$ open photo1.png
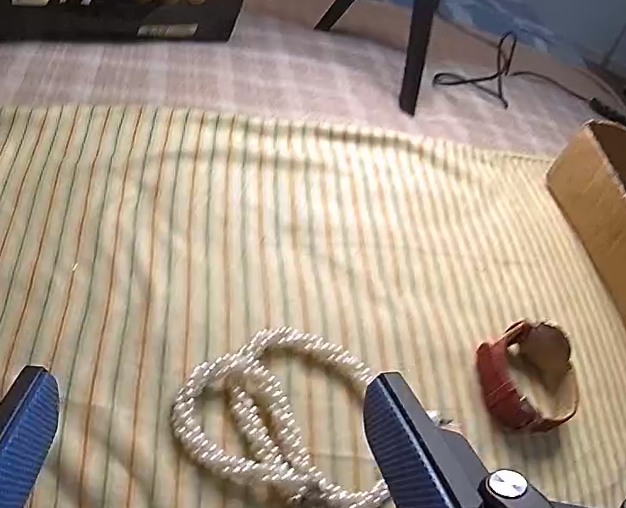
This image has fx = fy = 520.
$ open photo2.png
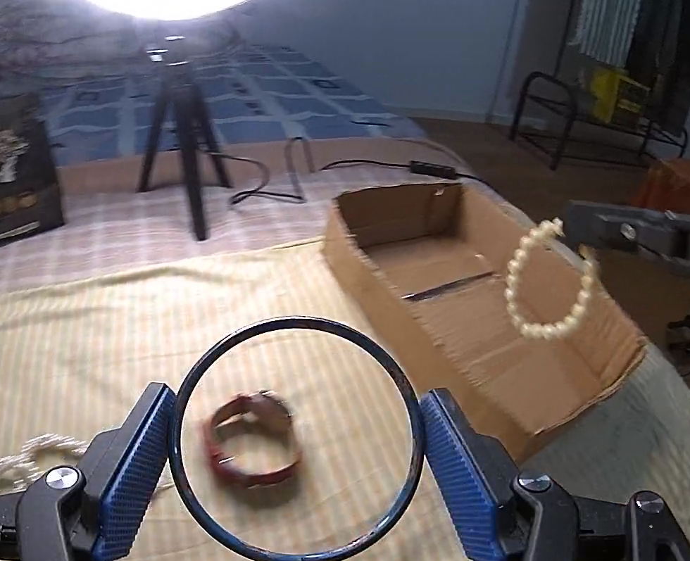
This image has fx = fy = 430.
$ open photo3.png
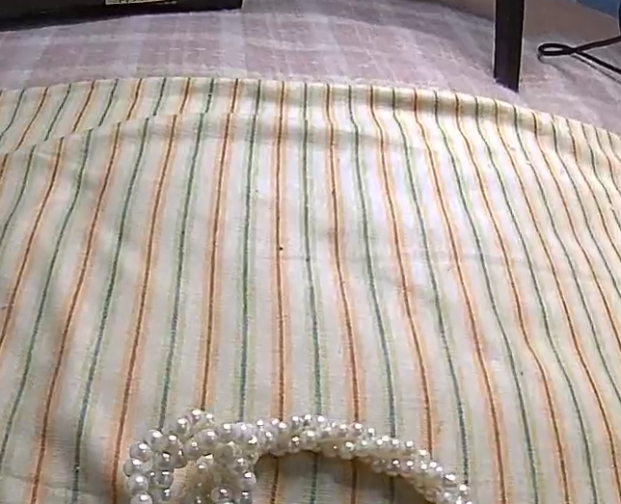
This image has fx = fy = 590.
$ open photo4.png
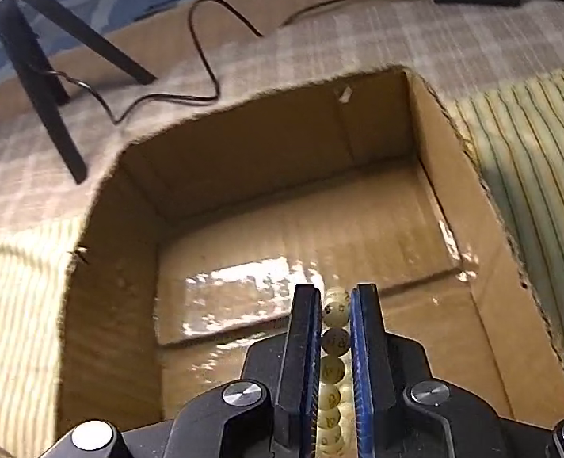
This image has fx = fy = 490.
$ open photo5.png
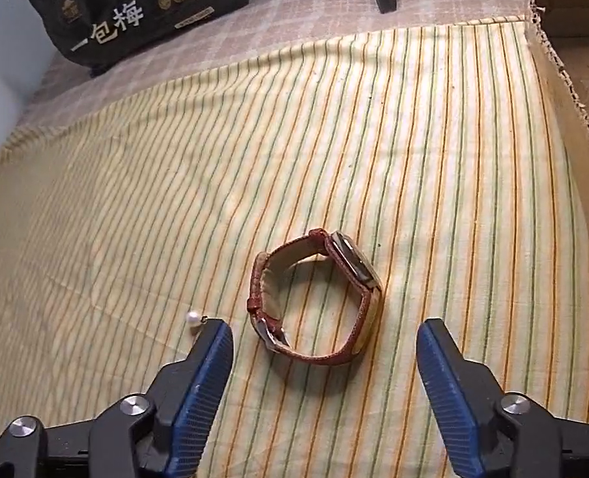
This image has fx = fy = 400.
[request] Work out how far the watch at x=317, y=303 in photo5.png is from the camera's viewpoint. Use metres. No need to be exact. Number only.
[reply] 0.18
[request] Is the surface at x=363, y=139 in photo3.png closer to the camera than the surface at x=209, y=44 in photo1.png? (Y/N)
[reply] Y
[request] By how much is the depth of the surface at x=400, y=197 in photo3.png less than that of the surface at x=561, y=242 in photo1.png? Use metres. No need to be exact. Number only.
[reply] 0.15
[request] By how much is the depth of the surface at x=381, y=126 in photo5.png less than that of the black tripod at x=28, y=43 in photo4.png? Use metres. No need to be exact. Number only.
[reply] 0.10
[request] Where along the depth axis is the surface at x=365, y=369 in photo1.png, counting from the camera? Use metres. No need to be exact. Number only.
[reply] 0.24
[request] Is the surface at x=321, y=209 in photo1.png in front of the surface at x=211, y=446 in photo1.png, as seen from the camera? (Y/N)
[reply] N
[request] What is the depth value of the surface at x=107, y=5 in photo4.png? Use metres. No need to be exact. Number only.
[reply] 0.59
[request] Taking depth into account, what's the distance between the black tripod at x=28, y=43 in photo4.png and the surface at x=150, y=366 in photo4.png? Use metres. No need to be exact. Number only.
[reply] 0.26
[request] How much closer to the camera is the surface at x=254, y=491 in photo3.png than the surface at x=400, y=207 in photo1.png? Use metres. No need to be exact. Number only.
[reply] 0.20
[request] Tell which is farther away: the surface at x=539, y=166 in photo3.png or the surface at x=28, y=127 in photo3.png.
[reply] surface at x=539, y=166 in photo3.png
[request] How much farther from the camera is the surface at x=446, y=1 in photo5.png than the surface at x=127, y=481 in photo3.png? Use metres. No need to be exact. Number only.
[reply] 0.14
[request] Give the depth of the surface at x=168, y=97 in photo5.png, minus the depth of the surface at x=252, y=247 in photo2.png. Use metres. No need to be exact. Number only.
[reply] -0.09
